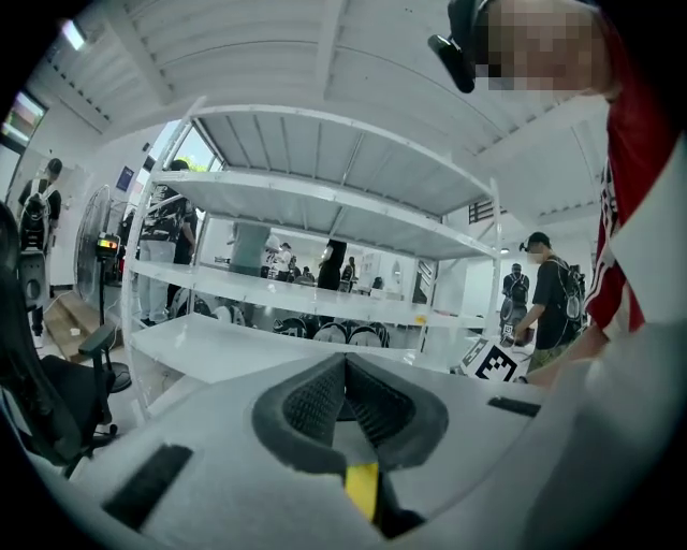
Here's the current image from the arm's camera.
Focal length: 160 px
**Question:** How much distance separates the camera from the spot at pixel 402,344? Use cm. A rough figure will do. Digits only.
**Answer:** 289

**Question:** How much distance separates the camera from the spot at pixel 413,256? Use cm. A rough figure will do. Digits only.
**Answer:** 130

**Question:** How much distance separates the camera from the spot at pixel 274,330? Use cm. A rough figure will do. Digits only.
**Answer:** 117

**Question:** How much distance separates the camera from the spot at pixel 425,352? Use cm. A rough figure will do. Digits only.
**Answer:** 127

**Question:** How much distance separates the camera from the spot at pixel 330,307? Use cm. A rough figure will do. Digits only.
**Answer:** 57

